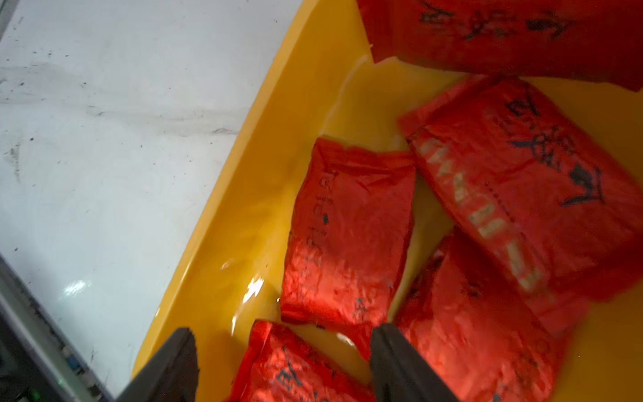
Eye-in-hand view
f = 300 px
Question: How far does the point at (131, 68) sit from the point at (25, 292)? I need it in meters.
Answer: 0.195 m

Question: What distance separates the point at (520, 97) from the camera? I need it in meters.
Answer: 0.139 m

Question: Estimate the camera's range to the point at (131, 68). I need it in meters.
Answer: 0.196 m

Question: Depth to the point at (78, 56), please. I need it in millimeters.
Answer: 203 mm

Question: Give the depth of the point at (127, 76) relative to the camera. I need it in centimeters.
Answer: 19.7 cm

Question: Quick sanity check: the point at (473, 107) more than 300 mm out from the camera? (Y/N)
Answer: N

